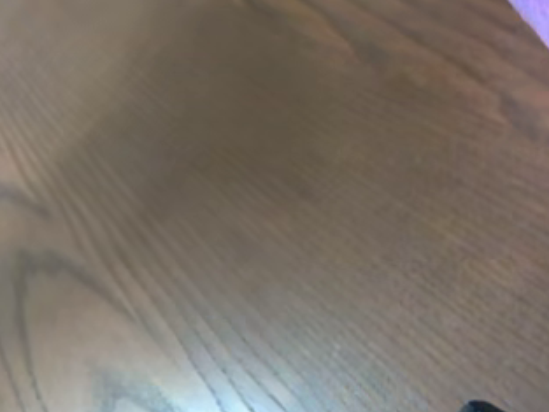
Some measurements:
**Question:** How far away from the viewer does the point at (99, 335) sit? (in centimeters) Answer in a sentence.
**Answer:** I'd estimate 29.8 cm.

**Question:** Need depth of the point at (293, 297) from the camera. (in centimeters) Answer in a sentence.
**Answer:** It's roughly 26.6 cm from the lens.

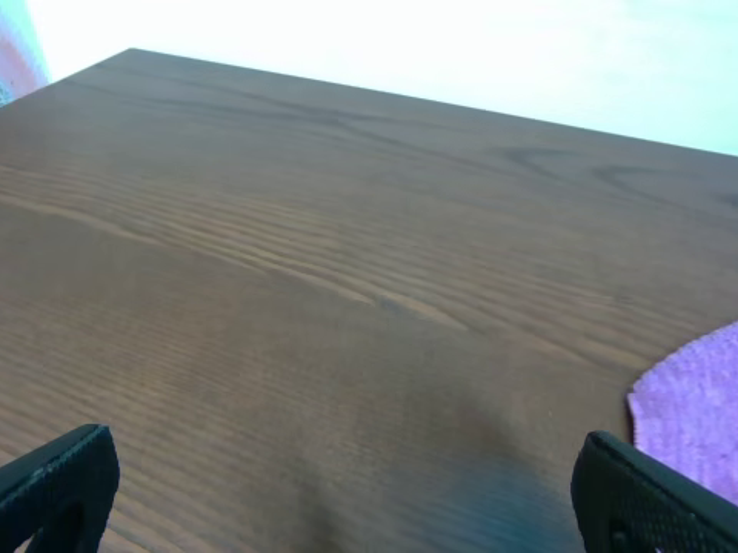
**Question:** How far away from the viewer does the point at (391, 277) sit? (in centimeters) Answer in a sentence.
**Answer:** I'd estimate 35.3 cm.

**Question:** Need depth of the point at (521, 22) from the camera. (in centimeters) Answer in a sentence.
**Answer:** It's roughly 52.8 cm from the lens.

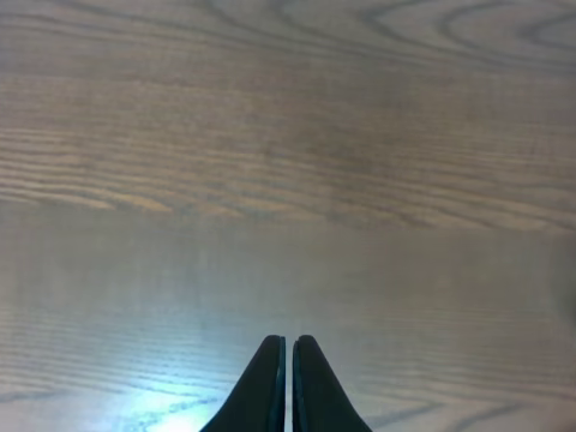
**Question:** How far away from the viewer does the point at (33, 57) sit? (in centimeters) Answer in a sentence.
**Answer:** I'd estimate 42.7 cm.

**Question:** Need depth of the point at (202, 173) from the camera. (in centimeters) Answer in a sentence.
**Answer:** It's roughly 41.6 cm from the lens.

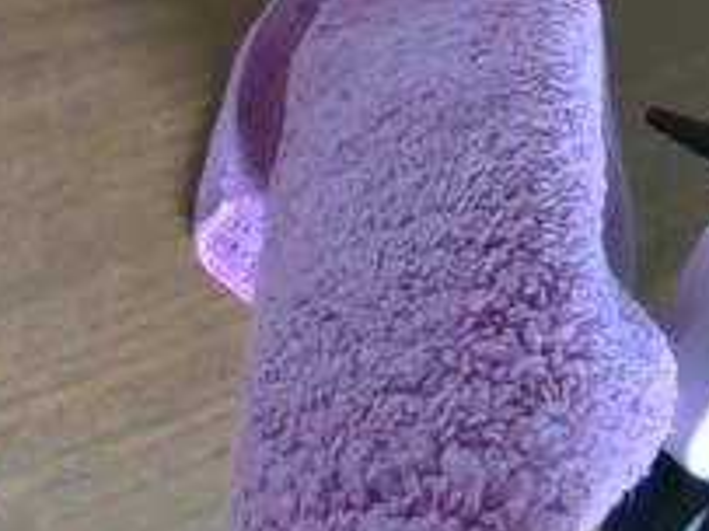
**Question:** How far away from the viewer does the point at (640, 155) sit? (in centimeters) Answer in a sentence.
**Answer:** I'd estimate 35.3 cm.

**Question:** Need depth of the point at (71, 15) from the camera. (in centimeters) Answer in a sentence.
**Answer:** It's roughly 31.5 cm from the lens.

